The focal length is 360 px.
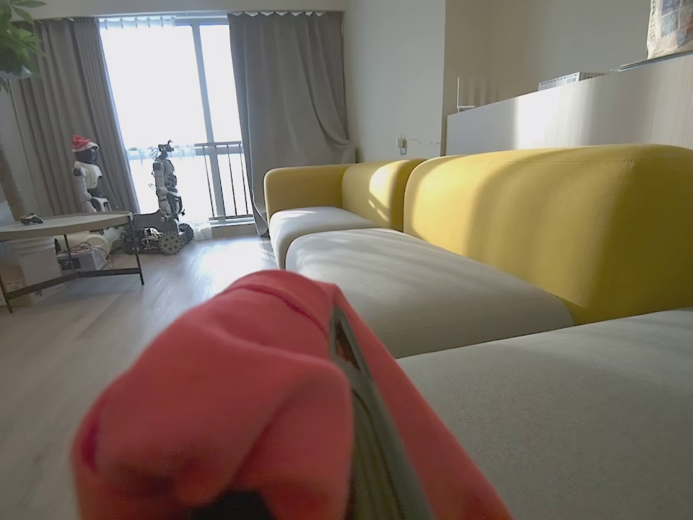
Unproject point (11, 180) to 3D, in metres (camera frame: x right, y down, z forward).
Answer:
(-2.322, -0.551, 2.237)

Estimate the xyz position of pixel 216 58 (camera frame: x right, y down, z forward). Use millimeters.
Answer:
(-1333, -2069, 3537)

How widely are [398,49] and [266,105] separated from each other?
1.515 meters

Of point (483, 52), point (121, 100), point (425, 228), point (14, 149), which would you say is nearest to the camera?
point (425, 228)

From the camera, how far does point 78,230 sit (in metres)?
1.895

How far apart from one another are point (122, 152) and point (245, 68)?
1.428 metres

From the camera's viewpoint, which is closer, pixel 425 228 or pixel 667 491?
pixel 667 491

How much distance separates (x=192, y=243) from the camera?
3.421 metres

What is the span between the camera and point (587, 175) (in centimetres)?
84.4

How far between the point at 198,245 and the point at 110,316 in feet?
5.407

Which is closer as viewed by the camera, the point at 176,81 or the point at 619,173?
the point at 619,173

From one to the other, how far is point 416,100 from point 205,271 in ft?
5.805

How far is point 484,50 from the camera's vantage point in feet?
6.488

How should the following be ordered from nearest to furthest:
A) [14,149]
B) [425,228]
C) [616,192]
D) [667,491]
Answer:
[667,491] < [616,192] < [425,228] < [14,149]

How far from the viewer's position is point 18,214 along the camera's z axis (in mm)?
2302

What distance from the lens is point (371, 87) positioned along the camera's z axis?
2.998 m

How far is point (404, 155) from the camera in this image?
245.0 cm

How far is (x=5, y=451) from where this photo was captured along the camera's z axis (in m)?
0.844

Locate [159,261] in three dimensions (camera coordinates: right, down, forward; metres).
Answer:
(-1.496, 0.016, 2.746)

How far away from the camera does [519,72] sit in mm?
1848

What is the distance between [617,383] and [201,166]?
3.847 metres

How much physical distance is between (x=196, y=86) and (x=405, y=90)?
2321 mm
